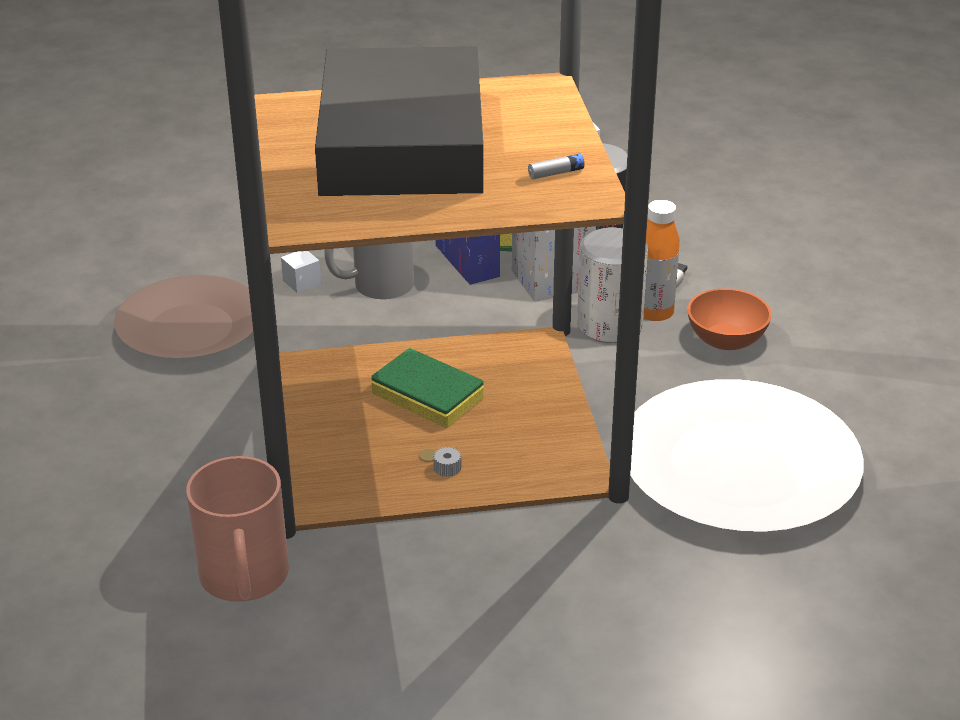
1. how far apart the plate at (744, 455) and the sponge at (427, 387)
33 cm.
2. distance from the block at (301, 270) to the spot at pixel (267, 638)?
56 cm.
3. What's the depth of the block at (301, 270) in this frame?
185 cm.
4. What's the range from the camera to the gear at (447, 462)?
158 cm.
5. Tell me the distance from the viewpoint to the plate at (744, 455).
161 cm.
